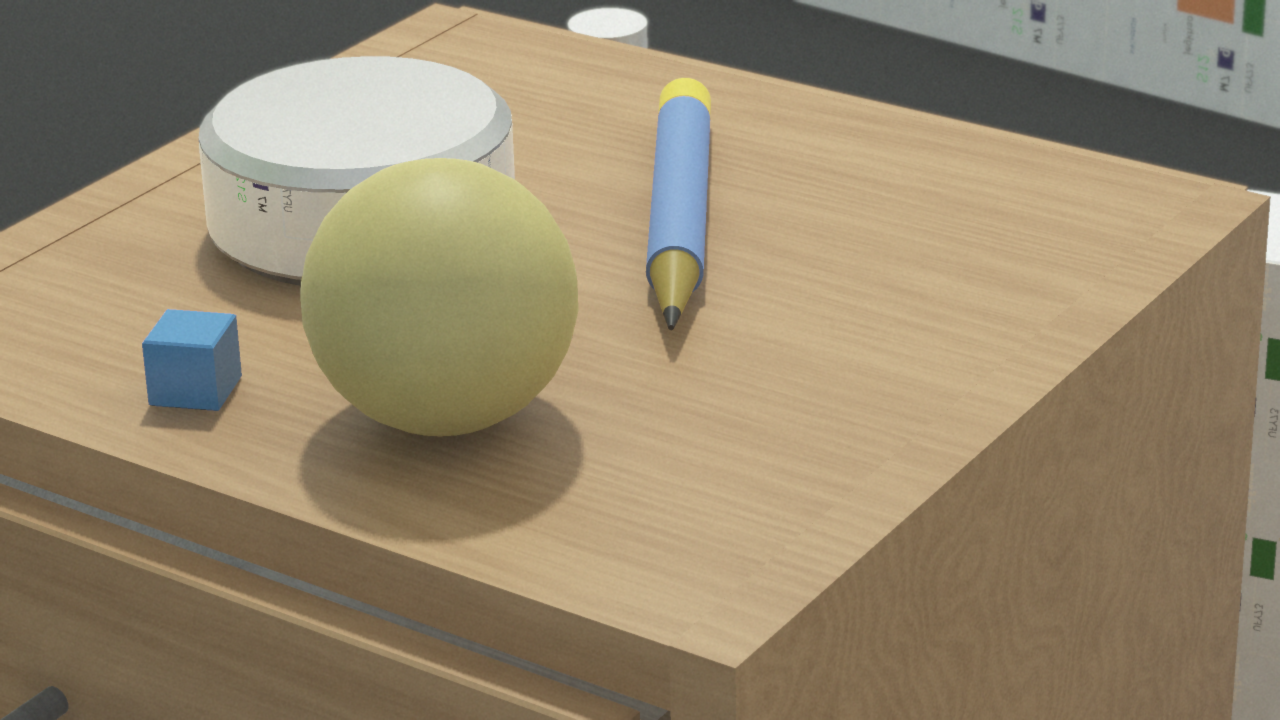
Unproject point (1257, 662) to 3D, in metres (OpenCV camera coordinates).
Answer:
(0.218, 0.107, 1.121)

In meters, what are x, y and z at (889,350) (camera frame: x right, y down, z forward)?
(0.063, -0.002, 0.804)

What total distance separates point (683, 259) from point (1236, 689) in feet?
1.289

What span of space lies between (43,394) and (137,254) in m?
0.081

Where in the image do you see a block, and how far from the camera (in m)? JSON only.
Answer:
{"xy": [192, 360], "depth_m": 0.778}

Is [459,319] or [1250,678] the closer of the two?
[459,319]

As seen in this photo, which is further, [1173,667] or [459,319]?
[1173,667]

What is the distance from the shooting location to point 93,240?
0.873 meters

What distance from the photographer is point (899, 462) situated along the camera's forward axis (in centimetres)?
75.2

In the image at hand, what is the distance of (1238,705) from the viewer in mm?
1132

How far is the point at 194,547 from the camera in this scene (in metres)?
0.928

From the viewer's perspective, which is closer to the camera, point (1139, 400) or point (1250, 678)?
point (1139, 400)

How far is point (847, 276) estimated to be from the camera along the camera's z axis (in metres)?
0.842

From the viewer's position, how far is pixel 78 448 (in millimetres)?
771

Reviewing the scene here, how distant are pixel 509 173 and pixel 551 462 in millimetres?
128

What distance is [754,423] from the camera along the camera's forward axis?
30.38 inches

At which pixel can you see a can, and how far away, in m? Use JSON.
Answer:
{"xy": [333, 145], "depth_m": 0.839}

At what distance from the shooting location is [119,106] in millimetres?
3898

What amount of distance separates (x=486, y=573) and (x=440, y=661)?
0.075ft
